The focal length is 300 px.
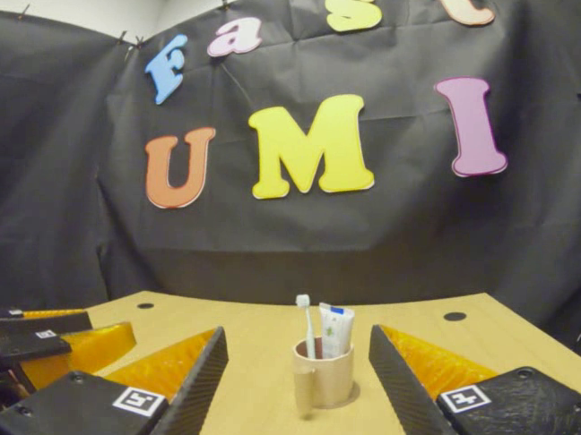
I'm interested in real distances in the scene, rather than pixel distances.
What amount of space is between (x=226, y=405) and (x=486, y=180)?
2.409 ft

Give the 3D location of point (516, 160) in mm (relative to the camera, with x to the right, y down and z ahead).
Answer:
(558, -150, 536)

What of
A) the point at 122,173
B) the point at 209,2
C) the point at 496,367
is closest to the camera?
the point at 496,367

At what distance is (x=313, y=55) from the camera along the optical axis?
80.8cm

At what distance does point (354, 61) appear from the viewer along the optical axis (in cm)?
75.7

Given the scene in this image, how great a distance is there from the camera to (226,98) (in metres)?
0.921

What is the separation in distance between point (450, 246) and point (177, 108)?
109.5cm

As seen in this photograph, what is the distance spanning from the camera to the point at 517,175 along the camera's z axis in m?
0.539

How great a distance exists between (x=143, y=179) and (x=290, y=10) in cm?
96.3

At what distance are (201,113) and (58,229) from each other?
2.752ft

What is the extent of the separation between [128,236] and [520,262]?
1321mm

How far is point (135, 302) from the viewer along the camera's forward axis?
0.782 metres

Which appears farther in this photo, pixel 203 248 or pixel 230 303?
pixel 203 248

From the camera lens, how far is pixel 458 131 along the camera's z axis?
590 millimetres

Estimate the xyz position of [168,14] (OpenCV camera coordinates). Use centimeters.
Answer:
(-100.9, -180.6, 157.9)

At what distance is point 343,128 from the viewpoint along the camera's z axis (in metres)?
0.751

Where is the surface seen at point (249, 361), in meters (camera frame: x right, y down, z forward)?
(-0.072, 0.284, 0.440)

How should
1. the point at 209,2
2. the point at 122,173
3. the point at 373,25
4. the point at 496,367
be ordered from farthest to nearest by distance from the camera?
the point at 209,2 → the point at 122,173 → the point at 373,25 → the point at 496,367

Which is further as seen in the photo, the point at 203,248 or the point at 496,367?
the point at 203,248

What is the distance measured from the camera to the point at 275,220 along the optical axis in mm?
819

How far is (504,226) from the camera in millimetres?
568

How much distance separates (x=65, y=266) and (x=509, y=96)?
1.710 metres

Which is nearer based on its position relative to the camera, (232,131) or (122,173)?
(232,131)
